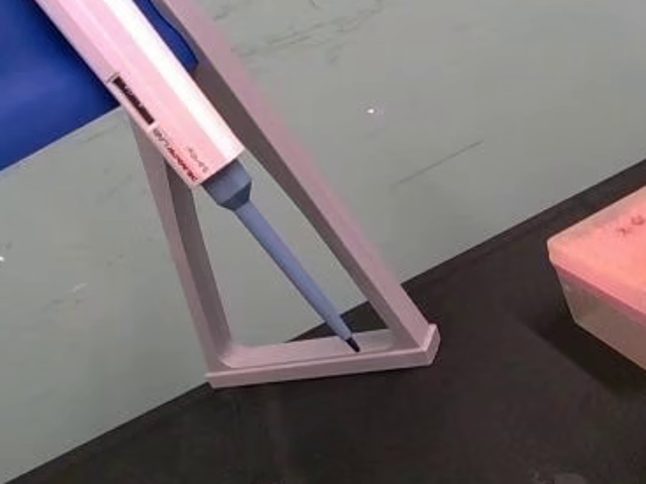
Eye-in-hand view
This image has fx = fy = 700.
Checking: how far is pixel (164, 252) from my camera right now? roughly 708 millimeters
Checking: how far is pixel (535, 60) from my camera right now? roughly 718 millimeters
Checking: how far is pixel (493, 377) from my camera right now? roughly 354 millimeters
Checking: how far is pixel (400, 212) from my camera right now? roughly 750 millimeters
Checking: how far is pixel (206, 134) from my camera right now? roughly 267 millimeters
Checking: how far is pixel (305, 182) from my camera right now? roughly 355 millimeters
